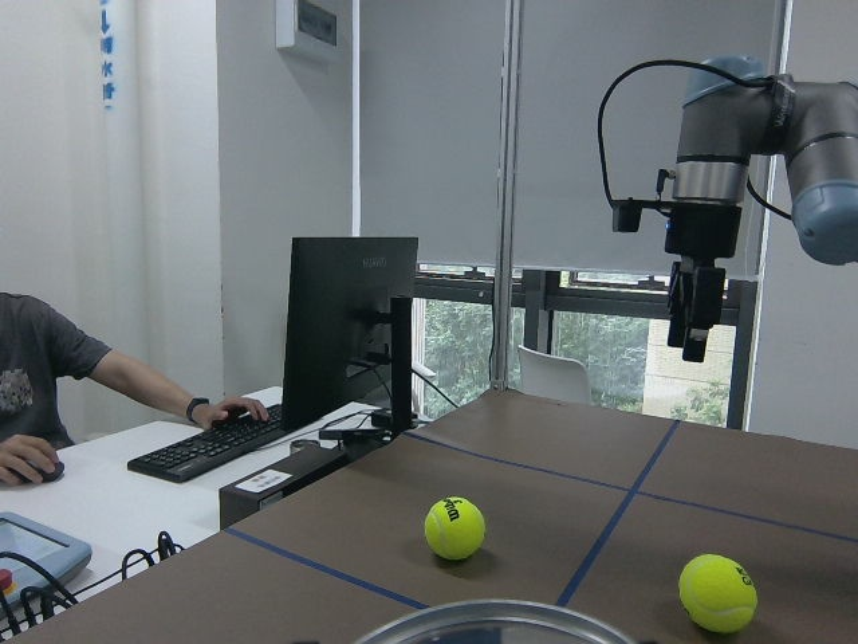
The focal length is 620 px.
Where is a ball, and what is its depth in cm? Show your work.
Position in the image: (716, 589)
Edge pixels: (685, 609), (750, 577)
Span in pixels = sqrt((750 - 685)^2 + (609 - 577)^2) = 72 px
Actual span ≈ 6.6 cm
Distance from the camera = focal length * actual span / span in pixels = 620 * 6.6 / 72 = 56.8 cm
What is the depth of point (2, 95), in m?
2.108
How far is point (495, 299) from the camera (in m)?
1.380
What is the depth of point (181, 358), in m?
2.394
